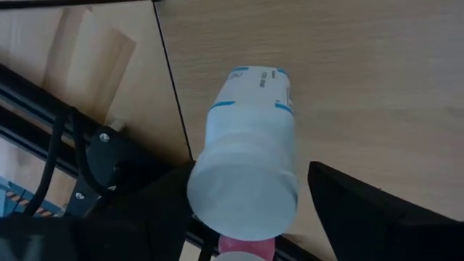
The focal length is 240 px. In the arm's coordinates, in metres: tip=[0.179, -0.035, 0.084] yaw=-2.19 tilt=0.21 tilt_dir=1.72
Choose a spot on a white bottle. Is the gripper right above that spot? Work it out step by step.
White bottle: pixel (246, 170)
Spot straight below the gripper: (255, 173)
Error right in the image ≈ -0.002 m
Error up in the image ≈ 0.020 m
Image right, in the arm's axes = (cos(yaw), sin(yaw)) = (cos(-2.19), sin(-2.19)) = (-0.580, -0.814)
Image up, in the arm's axes = (-sin(yaw), cos(yaw)) = (0.814, -0.580)
Move = error right × image right + error up × image up = -0.002 × (-0.580, -0.814) + 0.020 × (0.814, -0.580) = (0.017, -0.010) m
New position = tip + move = (0.179, -0.035) + (0.017, -0.010) = (0.196, -0.045) m
Length of the move = √(0.017² + (-0.010)²) = 0.01972 m
Lined up (within 0.02 m)? 0.01972 < 0.02, so yes
